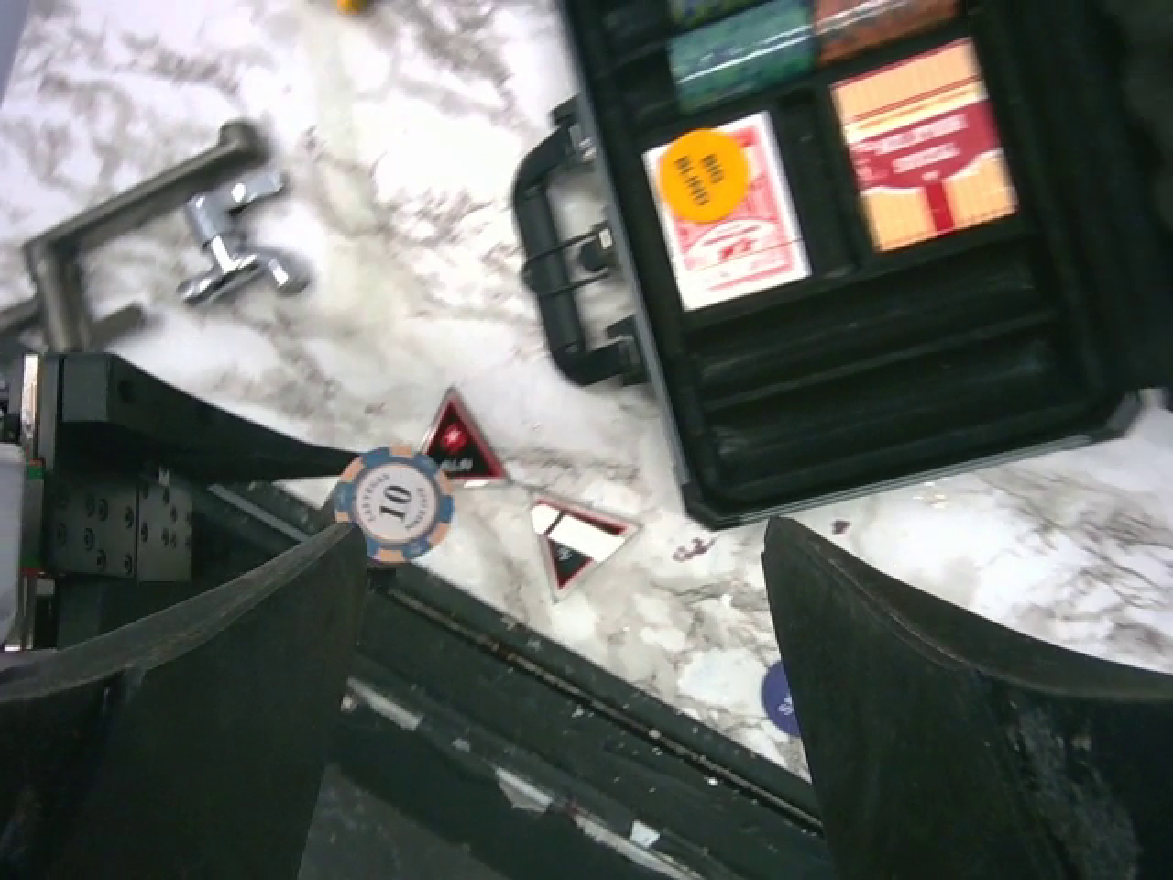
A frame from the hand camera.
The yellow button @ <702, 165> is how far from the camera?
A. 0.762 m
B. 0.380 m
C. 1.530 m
B.
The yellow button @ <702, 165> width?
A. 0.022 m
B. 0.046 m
B.
